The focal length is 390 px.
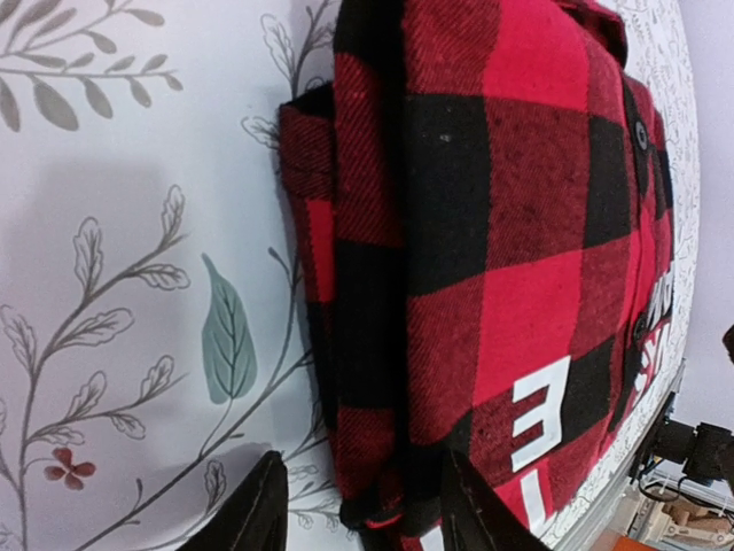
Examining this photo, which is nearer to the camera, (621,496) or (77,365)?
(77,365)

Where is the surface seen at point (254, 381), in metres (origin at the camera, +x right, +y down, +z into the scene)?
(-0.027, 0.027, 0.091)

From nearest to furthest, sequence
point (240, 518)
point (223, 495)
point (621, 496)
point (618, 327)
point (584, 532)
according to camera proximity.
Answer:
point (240, 518)
point (223, 495)
point (618, 327)
point (584, 532)
point (621, 496)

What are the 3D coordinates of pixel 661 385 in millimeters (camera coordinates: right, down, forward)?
(419, 161, 424)

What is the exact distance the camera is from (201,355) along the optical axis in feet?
0.27

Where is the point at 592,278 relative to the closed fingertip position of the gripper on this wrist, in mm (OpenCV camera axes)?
(72, -49, 16)

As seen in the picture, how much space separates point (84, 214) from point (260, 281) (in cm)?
4.3

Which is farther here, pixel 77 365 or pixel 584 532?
pixel 584 532

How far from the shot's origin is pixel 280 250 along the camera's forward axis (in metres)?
0.09

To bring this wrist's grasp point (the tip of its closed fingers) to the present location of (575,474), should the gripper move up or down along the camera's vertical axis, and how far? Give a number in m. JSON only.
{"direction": "down", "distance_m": 0.035}

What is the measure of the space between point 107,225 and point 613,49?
22.9 centimetres

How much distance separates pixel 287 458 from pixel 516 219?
8.6 cm

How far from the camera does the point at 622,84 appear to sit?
0.380ft

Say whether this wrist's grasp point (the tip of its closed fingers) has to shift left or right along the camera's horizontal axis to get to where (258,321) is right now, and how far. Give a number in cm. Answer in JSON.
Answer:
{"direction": "left", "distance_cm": 2.5}

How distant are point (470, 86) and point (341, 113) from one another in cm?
2.6

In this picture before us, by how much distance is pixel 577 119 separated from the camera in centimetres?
9.0

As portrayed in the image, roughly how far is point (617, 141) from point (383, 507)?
0.434ft

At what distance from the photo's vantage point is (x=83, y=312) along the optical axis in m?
0.07

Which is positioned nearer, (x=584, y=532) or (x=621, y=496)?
(x=584, y=532)

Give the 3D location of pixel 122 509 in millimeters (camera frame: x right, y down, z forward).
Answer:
(-60, 60, 72)

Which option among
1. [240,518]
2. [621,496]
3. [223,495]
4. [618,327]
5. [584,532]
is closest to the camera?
[240,518]

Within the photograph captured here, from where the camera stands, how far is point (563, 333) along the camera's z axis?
0.11 m

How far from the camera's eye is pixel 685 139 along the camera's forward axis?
1.206 feet

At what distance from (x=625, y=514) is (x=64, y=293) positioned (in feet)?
2.85

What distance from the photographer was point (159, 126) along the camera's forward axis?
0.231 ft

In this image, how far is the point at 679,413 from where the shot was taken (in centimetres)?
60.0

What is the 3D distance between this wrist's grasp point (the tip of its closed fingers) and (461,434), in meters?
0.03
